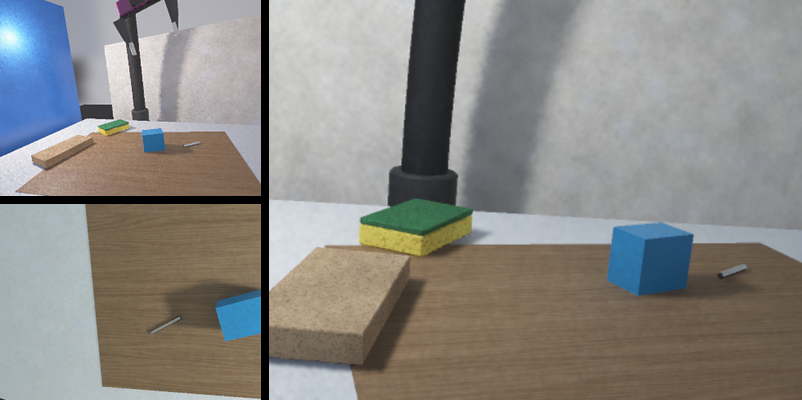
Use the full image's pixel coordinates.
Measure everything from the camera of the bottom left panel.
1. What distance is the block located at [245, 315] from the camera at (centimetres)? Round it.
Somewhere near 29 centimetres.
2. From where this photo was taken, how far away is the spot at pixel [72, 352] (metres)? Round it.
It's about 0.45 metres away.
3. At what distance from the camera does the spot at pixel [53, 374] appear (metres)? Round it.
It's roughly 0.47 metres from the lens.
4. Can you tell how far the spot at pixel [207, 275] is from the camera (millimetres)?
Roughly 350 millimetres.
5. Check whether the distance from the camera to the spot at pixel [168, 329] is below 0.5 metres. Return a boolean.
True
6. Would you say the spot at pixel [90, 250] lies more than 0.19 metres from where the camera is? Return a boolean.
True
